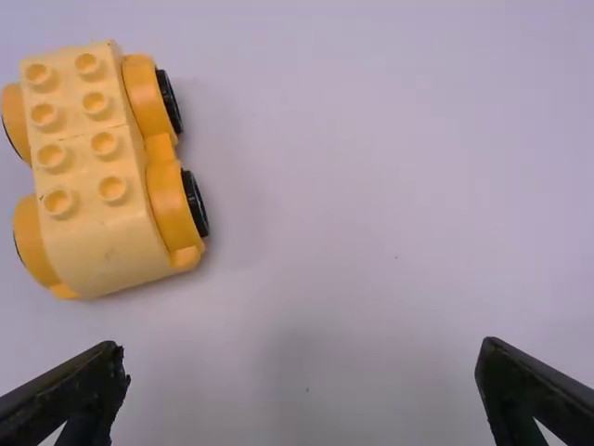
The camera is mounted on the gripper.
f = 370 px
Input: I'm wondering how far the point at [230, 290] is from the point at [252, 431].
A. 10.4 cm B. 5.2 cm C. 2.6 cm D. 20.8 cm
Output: B
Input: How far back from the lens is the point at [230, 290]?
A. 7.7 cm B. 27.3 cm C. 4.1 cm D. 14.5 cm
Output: D
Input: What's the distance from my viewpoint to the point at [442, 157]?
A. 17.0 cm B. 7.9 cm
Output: A
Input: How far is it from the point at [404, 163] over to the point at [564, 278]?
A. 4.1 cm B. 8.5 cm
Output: B
